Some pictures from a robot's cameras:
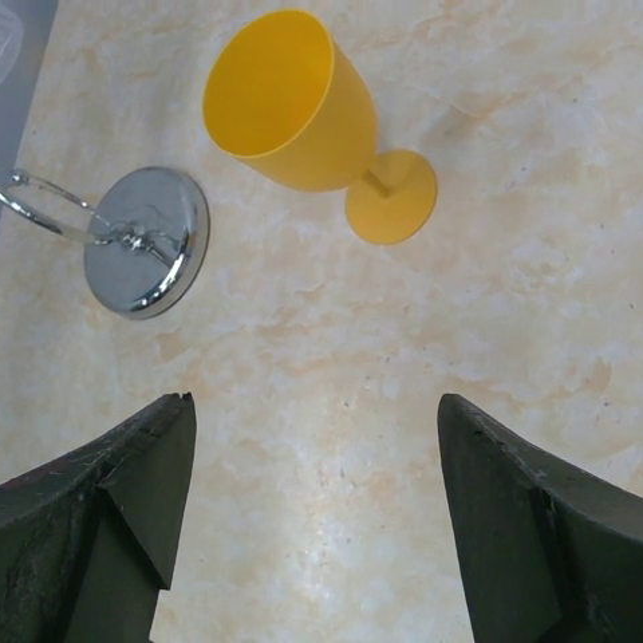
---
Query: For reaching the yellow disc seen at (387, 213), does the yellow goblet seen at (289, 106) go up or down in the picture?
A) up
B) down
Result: B
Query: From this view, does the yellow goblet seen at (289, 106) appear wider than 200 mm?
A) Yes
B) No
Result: B
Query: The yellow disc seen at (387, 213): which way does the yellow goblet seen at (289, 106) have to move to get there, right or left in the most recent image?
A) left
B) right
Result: B
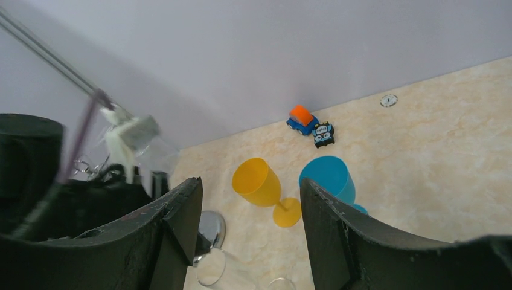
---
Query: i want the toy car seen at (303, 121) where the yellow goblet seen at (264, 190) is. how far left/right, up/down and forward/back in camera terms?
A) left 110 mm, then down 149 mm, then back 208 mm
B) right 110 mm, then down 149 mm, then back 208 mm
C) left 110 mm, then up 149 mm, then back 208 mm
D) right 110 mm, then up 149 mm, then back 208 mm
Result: A
